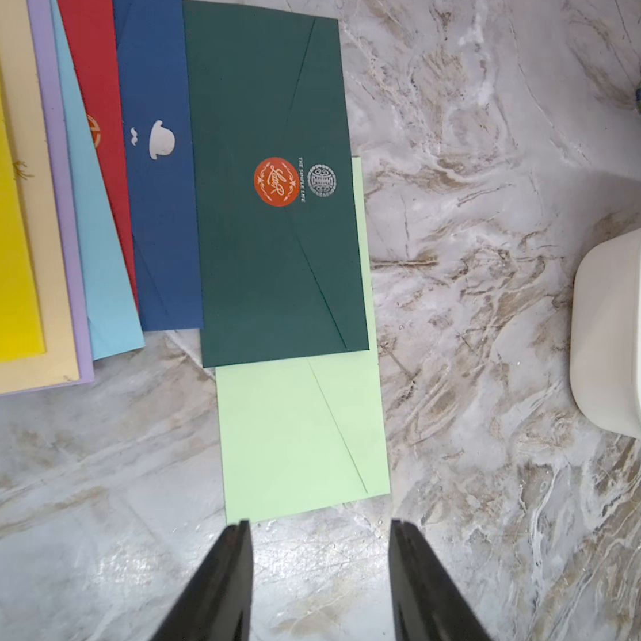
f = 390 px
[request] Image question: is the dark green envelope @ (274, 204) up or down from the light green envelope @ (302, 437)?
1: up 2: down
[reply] 1
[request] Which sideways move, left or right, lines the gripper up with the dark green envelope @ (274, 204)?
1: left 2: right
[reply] 1
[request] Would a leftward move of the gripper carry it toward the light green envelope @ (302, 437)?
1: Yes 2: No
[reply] 1
